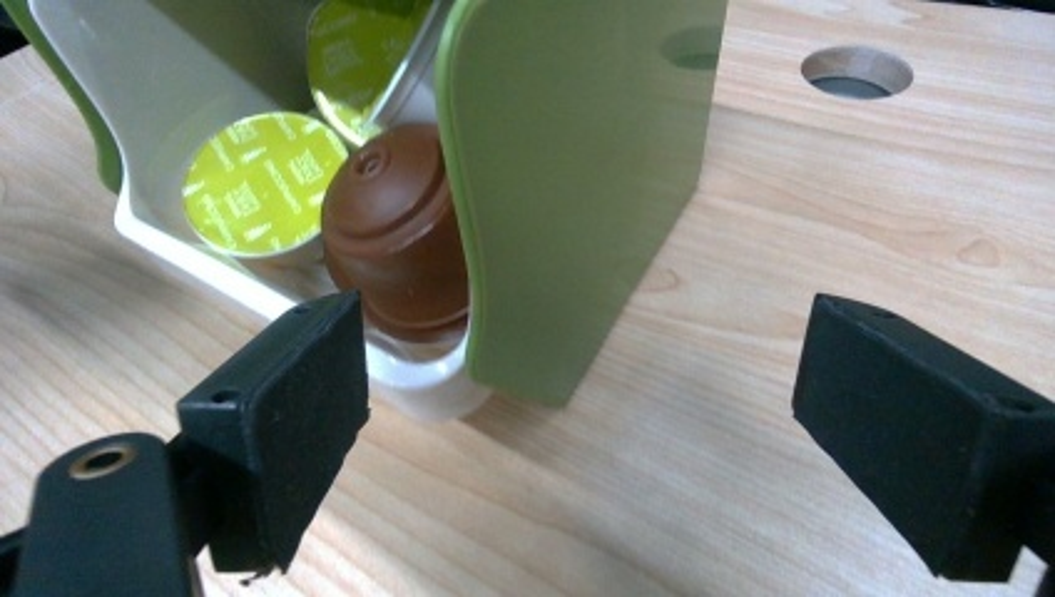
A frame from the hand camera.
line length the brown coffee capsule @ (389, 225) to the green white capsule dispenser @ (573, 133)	1.7 inches
